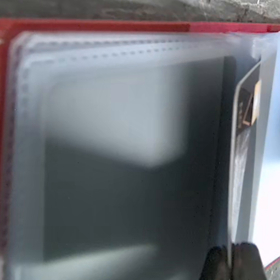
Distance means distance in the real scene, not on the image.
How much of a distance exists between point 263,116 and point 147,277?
0.189ft

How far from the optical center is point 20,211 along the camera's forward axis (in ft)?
0.249

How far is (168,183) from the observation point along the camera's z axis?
10.1cm

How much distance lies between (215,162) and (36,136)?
0.192 feet

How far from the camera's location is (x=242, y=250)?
92mm

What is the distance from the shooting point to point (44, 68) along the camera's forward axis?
0.069 meters

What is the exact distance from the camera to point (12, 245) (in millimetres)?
78

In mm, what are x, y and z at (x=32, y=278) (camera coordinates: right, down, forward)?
(-18, 23, 83)

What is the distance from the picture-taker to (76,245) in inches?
3.43

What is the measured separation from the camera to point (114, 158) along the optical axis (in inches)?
3.39

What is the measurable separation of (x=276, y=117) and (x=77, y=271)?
8.1 centimetres

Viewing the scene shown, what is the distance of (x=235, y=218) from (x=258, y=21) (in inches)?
2.45

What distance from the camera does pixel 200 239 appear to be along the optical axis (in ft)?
0.396

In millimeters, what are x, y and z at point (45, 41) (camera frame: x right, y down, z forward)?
(-16, -17, 69)

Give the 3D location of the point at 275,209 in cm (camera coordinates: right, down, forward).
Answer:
(5.6, 2.7, 15.2)

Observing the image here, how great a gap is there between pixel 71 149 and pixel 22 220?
0.014m

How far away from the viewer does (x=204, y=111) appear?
10.2 cm

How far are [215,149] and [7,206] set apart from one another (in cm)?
5.9
